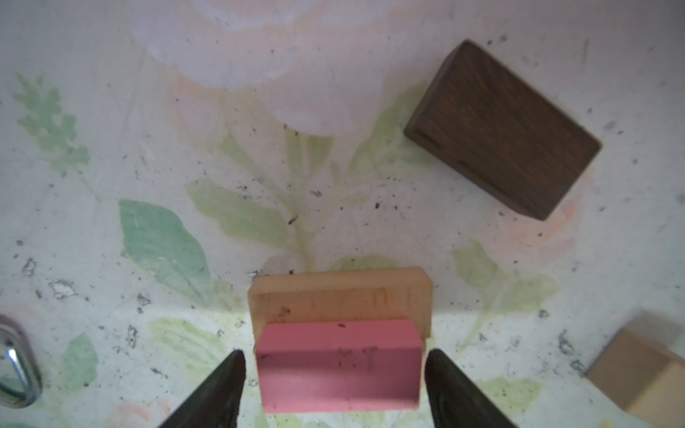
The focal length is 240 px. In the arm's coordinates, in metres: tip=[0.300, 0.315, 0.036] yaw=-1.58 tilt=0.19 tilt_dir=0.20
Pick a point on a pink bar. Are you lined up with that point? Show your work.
Pink bar: pixel (339, 366)
Where the gripper would land: (332, 364)
Offset right in the image ≈ 0.003 m
Offset up in the image ≈ 0.005 m
Image right, in the arm's axes = (cos(yaw), sin(yaw)) = (cos(-1.58), sin(-1.58)) = (-0.009, -1.000)
Image up, in the arm's axes = (-sin(yaw), cos(yaw)) = (1.000, -0.009)
Move = offset right · image right + offset up · image up = 0.003 · (-0.009, -1.000) + 0.005 · (1.000, -0.009) = (0.005, -0.003) m
Target = tip + move = (0.300, 0.315) + (0.005, -0.003) = (0.305, 0.312) m
Distance to move = √(0.005² + (-0.003)²) = 0.006 m
Lined up (within 0.02 m)? 0.006 < 0.02, so yes
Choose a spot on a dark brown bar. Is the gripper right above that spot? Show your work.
Dark brown bar: pixel (500, 129)
Where the gripper would land: (332, 364)
Offset right in the image ≈ 0.056 m
Offset up in the image ≈ 0.082 m
Image right, in the arm's axes = (cos(yaw), sin(yaw)) = (cos(-1.58), sin(-1.58)) = (-0.009, -1.000)
Image up, in the arm's axes = (-sin(yaw), cos(yaw)) = (1.000, -0.009)
Move = offset right · image right + offset up · image up = 0.056 · (-0.009, -1.000) + 0.082 · (1.000, -0.009) = (0.081, -0.057) m
Target = tip + move = (0.300, 0.315) + (0.081, -0.057) = (0.381, 0.258) m
Distance to move = √(0.081² + (-0.057)²) = 0.099 m
Lined up (within 0.02 m)? 0.099 ≥ 0.02, so no
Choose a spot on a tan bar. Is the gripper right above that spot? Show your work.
Tan bar: pixel (339, 296)
Where the gripper would land: (332, 364)
Offset right in the image ≈ 0.003 m
Offset up in the image ≈ 0.023 m
Image right, in the arm's axes = (cos(yaw), sin(yaw)) = (cos(-1.58), sin(-1.58)) = (-0.009, -1.000)
Image up, in the arm's axes = (-sin(yaw), cos(yaw)) = (1.000, -0.009)
Move = offset right · image right + offset up · image up = 0.003 · (-0.009, -1.000) + 0.023 · (1.000, -0.009) = (0.023, -0.003) m
Target = tip + move = (0.300, 0.315) + (0.023, -0.003) = (0.323, 0.312) m
Distance to move = √(0.023² + (-0.003)²) = 0.023 m
Lined up (within 0.02 m)? 0.023 ≥ 0.02, so no
